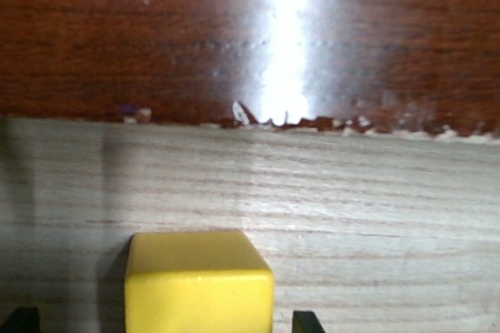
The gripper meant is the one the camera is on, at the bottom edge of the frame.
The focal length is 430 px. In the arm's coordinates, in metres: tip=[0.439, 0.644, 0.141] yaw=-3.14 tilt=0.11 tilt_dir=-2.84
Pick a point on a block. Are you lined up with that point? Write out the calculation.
Block: pixel (199, 291)
Where the gripper would land: (170, 321)
Error right in the image ≈ 0.010 m
Error up in the image ≈ 0.019 m
Image right, in the arm's axes = (cos(yaw), sin(yaw)) = (cos(-3.14), sin(-3.14)) = (-1.000, -0.002)
Image up, in the arm's axes = (-sin(yaw), cos(yaw)) = (0.002, -1.000)
Move = error right * image right + error up * image up = 0.010 * (-1.000, -0.002) + 0.019 * (0.002, -1.000) = (-0.010, -0.019) m
New position = tip + move = (0.439, 0.644) + (-0.010, -0.019) = (0.429, 0.625) m
Distance to move = sqrt((-0.010)^2 + (-0.019)^2) = 0.021 m
Lined up (within 0.02 m)? 0.021 >= 0.02, so no
